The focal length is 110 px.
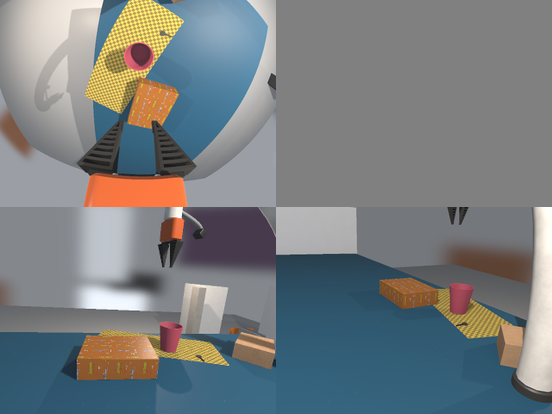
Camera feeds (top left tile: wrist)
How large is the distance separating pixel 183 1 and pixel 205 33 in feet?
0.490

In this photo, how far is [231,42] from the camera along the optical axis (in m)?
0.298

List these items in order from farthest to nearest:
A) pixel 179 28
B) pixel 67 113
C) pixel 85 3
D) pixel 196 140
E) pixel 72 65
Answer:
1. pixel 67 113
2. pixel 72 65
3. pixel 85 3
4. pixel 196 140
5. pixel 179 28

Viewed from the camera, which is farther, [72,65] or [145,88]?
[72,65]

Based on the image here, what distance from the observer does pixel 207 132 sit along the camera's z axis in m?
0.601

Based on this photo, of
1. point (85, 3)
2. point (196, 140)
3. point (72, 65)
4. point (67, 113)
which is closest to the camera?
point (196, 140)

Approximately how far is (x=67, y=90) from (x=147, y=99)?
60.41 inches

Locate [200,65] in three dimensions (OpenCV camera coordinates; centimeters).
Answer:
(26.0, -15.8, 37.9)

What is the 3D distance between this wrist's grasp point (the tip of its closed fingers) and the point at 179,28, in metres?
0.370

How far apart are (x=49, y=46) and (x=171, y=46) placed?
5.456ft

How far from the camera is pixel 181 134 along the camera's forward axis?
0.613 m

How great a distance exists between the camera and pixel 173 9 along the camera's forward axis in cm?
26.8

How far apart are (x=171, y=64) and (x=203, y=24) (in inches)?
8.55

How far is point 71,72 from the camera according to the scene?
1269 mm

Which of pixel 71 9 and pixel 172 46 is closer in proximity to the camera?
pixel 172 46

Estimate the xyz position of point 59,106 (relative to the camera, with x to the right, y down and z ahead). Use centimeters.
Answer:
(-142.2, 4.4, 161.0)

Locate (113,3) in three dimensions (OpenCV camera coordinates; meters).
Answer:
(-0.086, -0.359, 0.262)

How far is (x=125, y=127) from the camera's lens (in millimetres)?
587

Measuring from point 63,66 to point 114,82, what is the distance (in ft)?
4.243

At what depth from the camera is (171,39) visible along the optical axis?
335mm

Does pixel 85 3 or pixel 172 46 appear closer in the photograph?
pixel 172 46

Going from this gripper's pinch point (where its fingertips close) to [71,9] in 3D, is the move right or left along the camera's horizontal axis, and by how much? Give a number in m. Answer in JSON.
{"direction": "left", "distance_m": 0.805}

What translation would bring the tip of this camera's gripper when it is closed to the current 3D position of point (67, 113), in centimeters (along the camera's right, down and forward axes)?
(-128.4, 14.8, 154.0)

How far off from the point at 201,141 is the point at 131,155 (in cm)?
52.9

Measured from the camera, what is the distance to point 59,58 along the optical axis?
1.145 meters

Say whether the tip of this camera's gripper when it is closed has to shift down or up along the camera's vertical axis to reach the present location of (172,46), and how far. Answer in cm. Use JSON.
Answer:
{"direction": "up", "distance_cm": 23.6}

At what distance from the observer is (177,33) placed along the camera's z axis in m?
0.319
